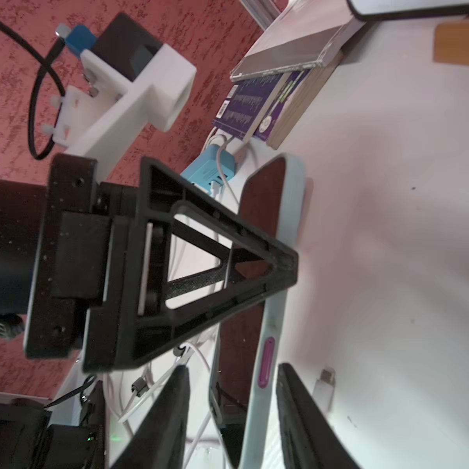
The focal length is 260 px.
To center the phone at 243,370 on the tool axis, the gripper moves 0.3 inches right and 1.3 inches down.
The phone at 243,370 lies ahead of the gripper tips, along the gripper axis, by 1.1 inches.
